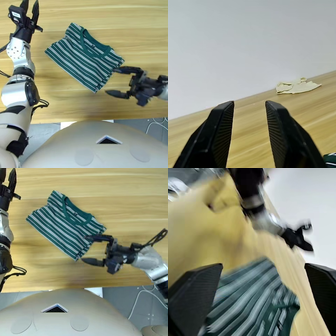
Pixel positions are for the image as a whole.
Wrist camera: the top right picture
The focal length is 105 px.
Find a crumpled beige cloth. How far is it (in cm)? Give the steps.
Position in the image: (297, 86)
Edge pixels: (276, 90), (314, 82)
Size in pixels = √((314 − 276)² + (90 − 82)²) = 39 px
True size ≈ 21.6 cm
Distance = focal length × true size / size in pixels = 105 × 21.6 / 39 = 58.2 cm
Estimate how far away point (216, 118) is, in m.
0.065
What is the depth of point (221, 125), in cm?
6.3
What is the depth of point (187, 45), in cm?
51.2
